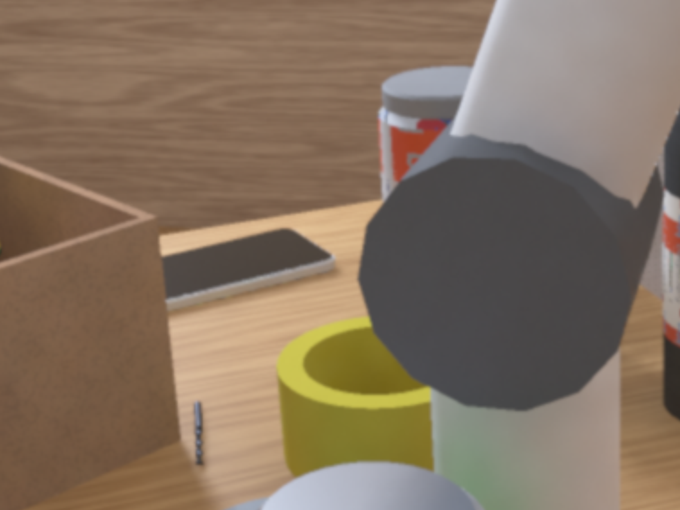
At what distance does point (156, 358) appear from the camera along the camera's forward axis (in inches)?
27.23

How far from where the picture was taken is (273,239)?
951 millimetres

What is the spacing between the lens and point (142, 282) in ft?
2.213

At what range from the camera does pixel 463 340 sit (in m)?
0.455

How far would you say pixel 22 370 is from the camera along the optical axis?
64.1cm

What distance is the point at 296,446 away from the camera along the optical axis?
2.176 feet

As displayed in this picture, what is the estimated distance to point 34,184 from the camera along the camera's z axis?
747 mm

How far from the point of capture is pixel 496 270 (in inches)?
17.43
